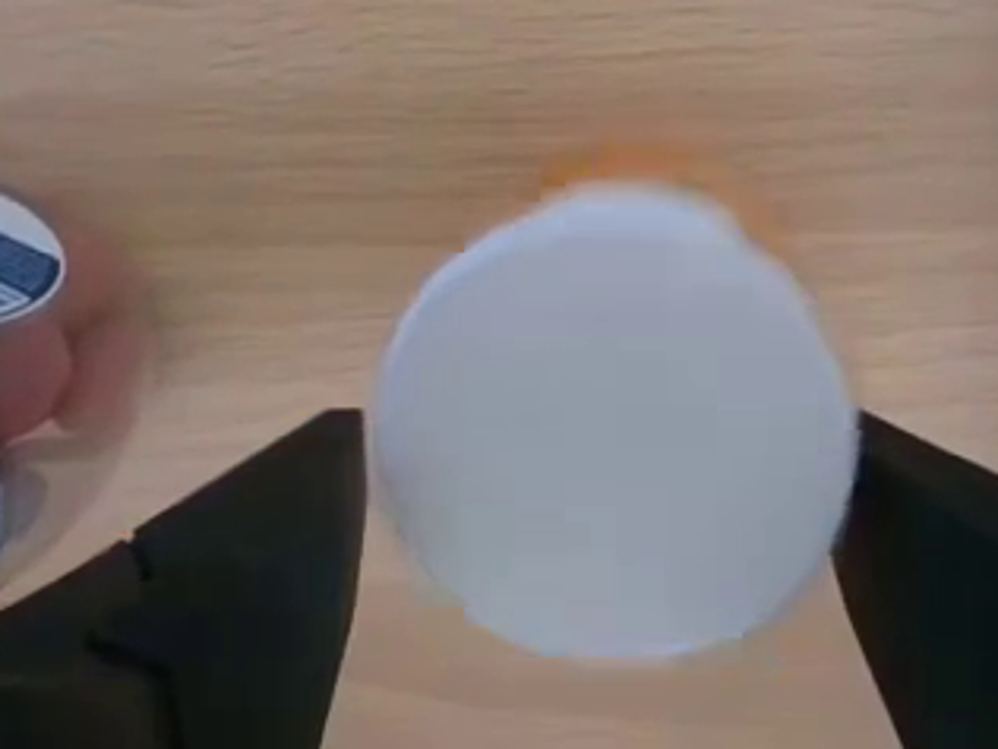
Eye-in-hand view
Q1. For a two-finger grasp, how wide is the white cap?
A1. roughly 4.0 cm

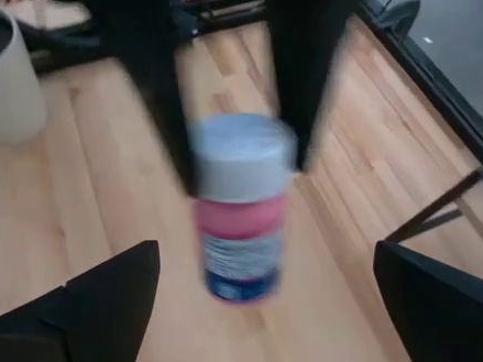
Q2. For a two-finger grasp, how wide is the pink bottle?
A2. roughly 3.3 cm

